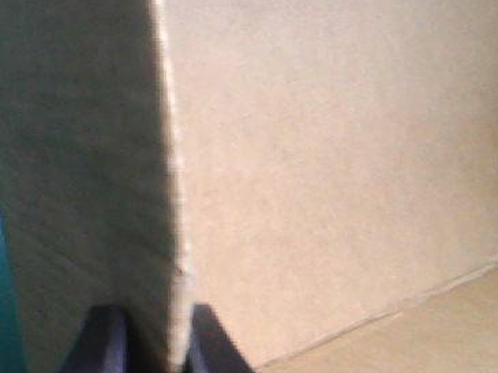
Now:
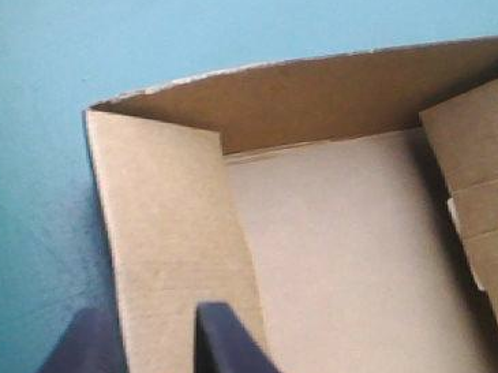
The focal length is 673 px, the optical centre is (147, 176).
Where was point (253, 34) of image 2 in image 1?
out of view
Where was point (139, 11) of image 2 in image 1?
out of view
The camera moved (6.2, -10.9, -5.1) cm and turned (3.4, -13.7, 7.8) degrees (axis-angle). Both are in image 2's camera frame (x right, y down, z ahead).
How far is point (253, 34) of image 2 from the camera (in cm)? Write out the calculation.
Match in image 1: out of view, so can't triangulate
Depth by eye ≈ 48.8 cm
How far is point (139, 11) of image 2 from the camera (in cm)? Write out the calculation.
Match in image 1: out of view, so can't triangulate
Depth by eye ≈ 49.2 cm
